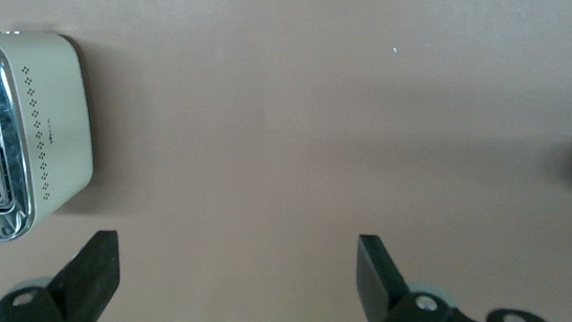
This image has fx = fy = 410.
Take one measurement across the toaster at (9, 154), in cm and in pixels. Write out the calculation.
Actual span ≈ 25.3 cm
Edges: (9, 31), (9, 239)
Span in the image = 239 − 31 = 208 px
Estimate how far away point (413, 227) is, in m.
0.637
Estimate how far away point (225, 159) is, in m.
0.634
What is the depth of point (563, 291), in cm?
64.3
